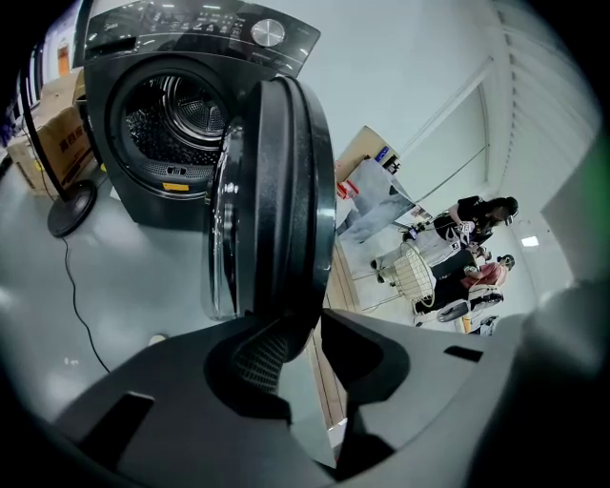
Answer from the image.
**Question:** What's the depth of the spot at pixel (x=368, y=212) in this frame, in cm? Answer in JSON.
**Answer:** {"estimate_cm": 120.5}

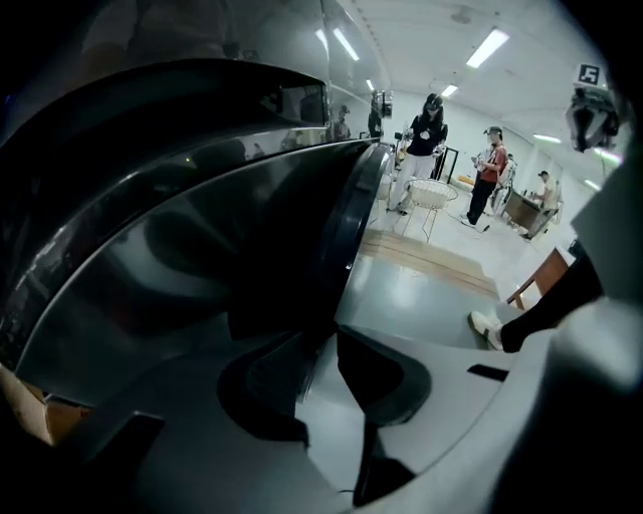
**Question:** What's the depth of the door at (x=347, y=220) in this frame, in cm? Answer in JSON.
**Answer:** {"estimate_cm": 9.4}

